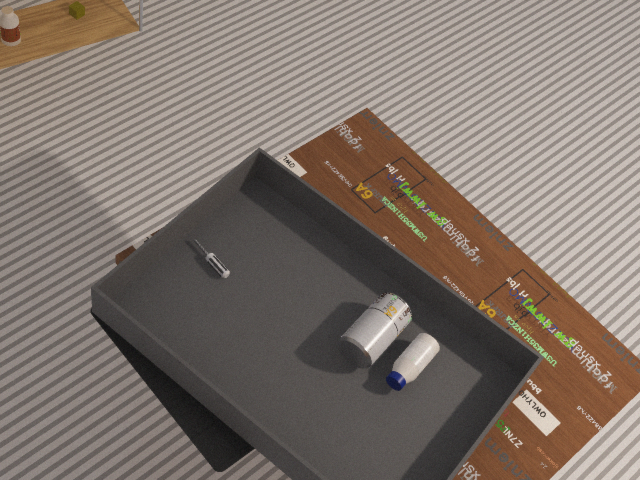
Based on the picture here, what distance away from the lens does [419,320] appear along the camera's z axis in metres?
1.627

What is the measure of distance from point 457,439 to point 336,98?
144.8cm

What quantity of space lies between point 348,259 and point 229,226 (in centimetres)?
21.4

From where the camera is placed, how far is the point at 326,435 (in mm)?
1482

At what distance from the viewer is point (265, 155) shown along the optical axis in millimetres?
1682

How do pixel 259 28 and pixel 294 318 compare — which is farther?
pixel 259 28

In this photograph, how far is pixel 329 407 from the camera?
1509 mm

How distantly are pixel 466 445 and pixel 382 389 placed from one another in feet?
0.514

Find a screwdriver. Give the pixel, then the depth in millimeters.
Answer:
(214, 262), 1607 millimeters

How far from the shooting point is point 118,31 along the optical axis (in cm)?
276.0

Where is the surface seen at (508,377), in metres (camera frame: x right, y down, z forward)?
(0.311, 0.227, 1.593)

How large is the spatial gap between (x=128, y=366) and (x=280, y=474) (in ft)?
1.385

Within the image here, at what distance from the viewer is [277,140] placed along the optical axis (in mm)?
2636

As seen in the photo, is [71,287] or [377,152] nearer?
[377,152]

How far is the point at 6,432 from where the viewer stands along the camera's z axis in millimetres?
2053

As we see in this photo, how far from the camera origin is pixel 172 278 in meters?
1.595

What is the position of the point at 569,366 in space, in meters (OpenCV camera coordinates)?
(0.421, 0.213, 1.628)

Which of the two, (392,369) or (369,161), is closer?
(392,369)
